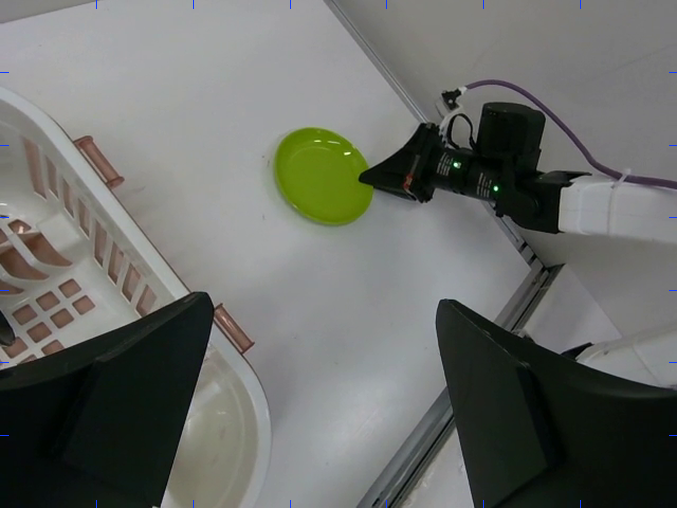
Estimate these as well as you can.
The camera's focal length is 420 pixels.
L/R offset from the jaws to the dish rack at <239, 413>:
Left: 7.5 cm.
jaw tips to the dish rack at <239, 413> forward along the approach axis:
3.3 cm.
